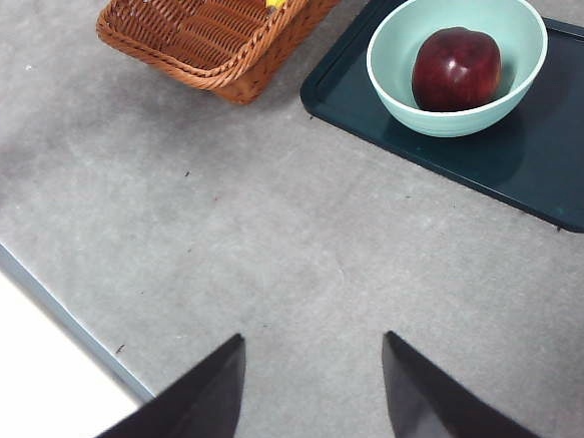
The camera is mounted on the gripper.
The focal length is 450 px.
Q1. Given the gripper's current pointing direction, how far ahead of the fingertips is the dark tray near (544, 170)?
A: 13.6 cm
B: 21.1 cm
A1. B

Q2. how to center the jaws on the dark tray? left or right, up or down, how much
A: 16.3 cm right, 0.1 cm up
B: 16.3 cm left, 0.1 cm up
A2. A

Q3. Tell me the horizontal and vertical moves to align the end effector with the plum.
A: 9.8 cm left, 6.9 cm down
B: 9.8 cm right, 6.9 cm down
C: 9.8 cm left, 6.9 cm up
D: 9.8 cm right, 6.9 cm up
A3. D

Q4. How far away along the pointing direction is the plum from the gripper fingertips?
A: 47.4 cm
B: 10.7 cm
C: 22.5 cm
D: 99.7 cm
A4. C

